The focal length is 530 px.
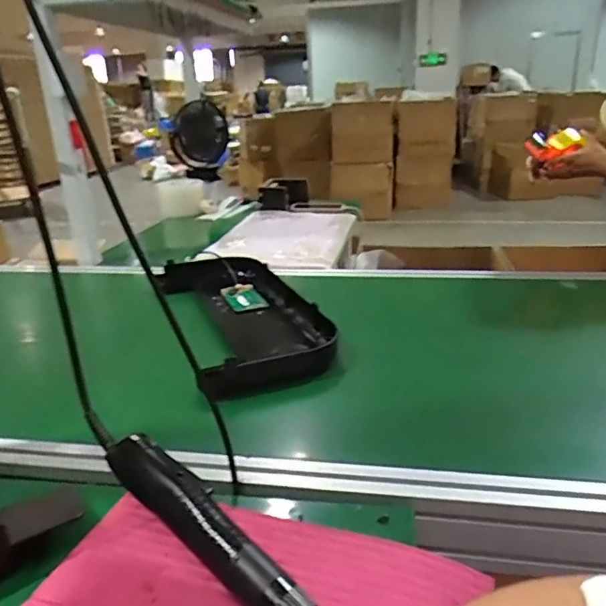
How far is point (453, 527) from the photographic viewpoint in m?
0.487

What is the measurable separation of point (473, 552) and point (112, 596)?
316 mm

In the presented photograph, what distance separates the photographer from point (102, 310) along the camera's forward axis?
1282 mm

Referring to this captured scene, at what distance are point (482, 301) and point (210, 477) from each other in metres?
0.756

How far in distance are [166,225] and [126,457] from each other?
4.298 feet

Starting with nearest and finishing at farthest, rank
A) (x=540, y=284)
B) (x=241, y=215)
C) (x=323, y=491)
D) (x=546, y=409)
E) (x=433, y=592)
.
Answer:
1. (x=433, y=592)
2. (x=323, y=491)
3. (x=546, y=409)
4. (x=540, y=284)
5. (x=241, y=215)

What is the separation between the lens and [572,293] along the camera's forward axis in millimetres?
1015

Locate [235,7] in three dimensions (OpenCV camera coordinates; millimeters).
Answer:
(-188, -818, 1475)

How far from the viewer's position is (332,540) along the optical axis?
430 millimetres

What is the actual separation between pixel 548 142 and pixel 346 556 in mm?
1105

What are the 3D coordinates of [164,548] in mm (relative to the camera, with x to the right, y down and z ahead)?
(-112, 198, 430)

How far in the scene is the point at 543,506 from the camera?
46.5 centimetres

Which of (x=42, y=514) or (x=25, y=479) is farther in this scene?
(x=25, y=479)

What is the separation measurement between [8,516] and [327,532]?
25.5 cm

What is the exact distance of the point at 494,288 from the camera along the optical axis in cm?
104.9

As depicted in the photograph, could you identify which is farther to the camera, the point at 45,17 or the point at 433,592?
the point at 45,17

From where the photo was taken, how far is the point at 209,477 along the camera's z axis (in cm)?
52.1

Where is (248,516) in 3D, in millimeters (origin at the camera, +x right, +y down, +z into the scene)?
(-47, 182, 455)

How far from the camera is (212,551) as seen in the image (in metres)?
0.376

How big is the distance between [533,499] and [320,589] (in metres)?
0.210

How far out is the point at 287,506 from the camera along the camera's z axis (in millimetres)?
489

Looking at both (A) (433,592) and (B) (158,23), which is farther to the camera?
(B) (158,23)

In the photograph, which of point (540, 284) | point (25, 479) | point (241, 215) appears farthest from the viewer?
point (241, 215)
